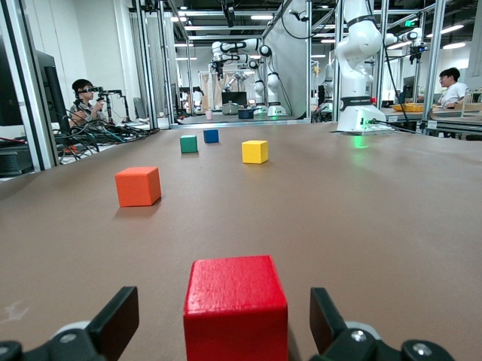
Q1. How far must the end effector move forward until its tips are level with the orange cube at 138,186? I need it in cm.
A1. around 26.0 centimetres

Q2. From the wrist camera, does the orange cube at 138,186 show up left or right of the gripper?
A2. left

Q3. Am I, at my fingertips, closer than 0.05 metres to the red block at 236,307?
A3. yes

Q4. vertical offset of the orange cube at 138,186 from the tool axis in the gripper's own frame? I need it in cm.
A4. 3.6 centimetres up

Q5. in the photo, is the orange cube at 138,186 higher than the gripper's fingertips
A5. yes

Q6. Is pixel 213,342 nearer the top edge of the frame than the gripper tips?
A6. no

